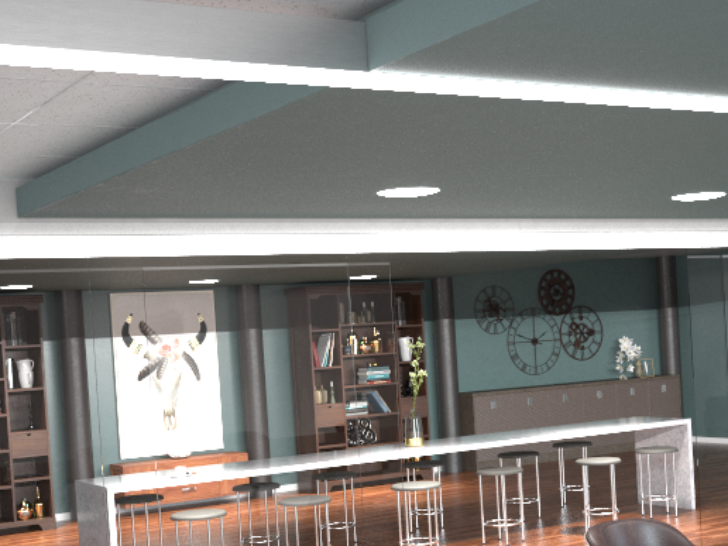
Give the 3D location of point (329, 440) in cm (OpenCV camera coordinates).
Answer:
(-17, 81, 598)

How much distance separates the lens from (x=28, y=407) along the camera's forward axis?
5301mm

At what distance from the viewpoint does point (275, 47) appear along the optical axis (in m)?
2.63

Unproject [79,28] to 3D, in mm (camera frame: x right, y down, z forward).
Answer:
(-529, -453, 2425)

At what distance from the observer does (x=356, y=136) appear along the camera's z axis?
358cm

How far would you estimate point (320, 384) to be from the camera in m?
5.98

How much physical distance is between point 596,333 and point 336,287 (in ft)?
28.8

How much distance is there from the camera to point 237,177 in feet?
14.2

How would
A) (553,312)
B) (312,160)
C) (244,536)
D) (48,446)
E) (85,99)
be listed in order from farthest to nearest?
(553,312) → (244,536) → (48,446) → (312,160) → (85,99)

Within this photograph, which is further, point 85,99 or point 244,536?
point 244,536

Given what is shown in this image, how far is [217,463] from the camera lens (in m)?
5.69

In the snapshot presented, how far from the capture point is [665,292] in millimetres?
14679

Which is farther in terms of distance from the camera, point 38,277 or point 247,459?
point 247,459

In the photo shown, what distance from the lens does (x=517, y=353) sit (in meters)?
13.8

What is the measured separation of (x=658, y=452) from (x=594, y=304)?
547 cm

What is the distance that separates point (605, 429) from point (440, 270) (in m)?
2.78

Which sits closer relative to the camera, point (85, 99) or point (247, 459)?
point (85, 99)

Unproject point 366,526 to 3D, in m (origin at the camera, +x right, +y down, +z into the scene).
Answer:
(0.01, 1.24, 6.06)

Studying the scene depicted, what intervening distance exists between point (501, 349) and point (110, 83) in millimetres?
10505

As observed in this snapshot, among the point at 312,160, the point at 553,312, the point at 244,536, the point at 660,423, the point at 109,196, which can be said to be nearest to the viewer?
the point at 312,160

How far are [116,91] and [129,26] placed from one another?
1.15 meters

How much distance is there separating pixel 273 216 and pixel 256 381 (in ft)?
2.52

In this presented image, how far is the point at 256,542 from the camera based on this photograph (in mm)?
5755
